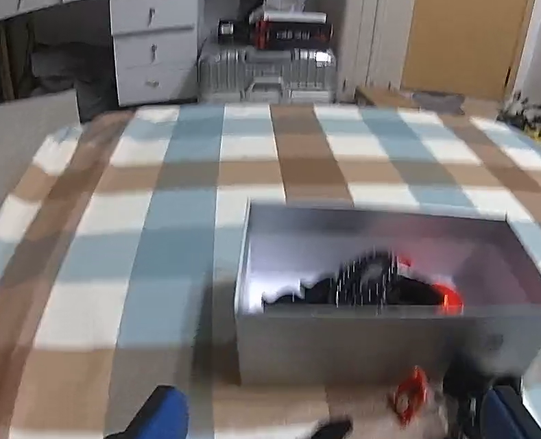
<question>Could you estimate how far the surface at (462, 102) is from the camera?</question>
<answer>The depth is 213 cm.</answer>
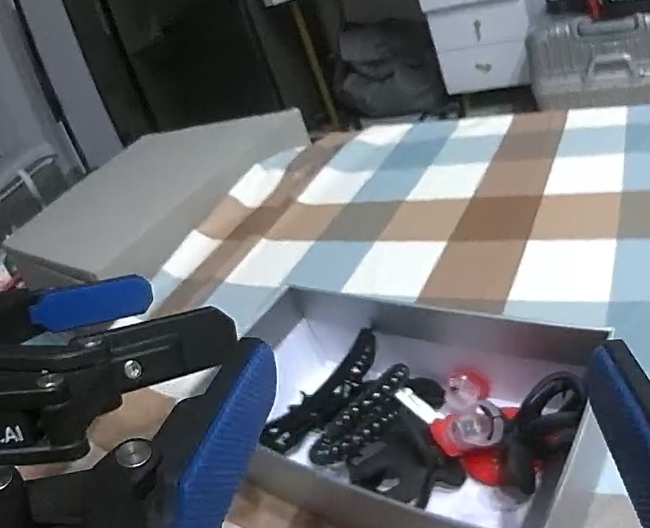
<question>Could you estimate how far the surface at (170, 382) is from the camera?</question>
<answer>The depth is 37 cm.</answer>
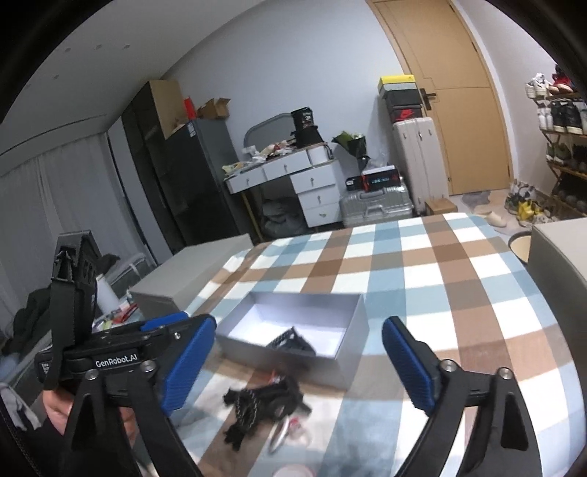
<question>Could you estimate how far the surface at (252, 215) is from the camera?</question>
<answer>The depth is 215 cm.</answer>
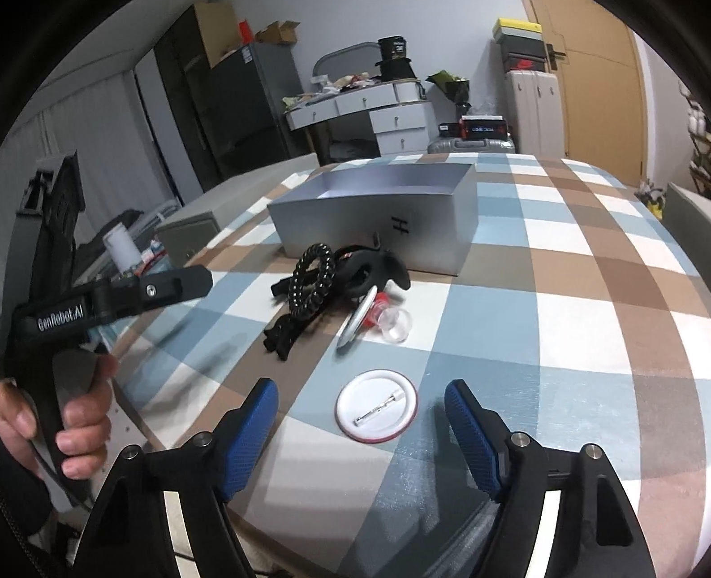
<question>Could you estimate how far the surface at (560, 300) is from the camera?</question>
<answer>The depth is 15 cm.</answer>
